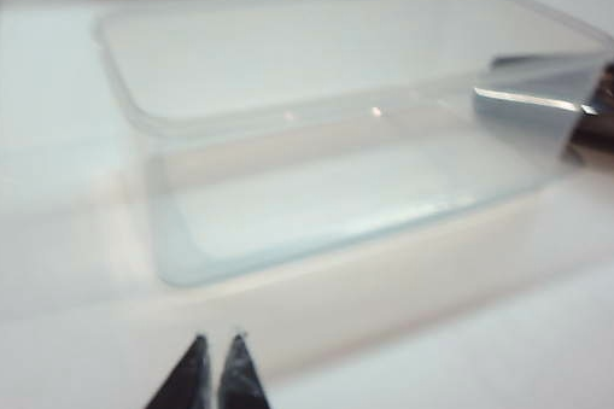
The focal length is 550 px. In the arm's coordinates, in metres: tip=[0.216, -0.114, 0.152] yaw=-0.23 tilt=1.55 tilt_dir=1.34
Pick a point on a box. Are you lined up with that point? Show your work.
Box: pixel (300, 161)
Spot straight below the gripper: below the image
Error right in the image: about 0.032 m
Error up in the image: about 0.257 m
Image right, in the arm's axes = (cos(yaw), sin(yaw)) = (cos(-0.23), sin(-0.23)) = (0.974, -0.228)
Image up, in the arm's axes = (-sin(yaw), cos(yaw)) = (0.228, 0.974)
Move = error right * image right + error up * image up = 0.032 * (0.974, -0.228) + 0.257 * (0.228, 0.974) = (0.090, 0.243) m
New position = tip + move = (0.216, -0.114) + (0.090, 0.243) = (0.306, 0.129) m
Distance to move = sqrt(0.090^2 + 0.243^2) = 0.259 m
Lined up (within 0.02 m)? 0.259 >= 0.02, so no
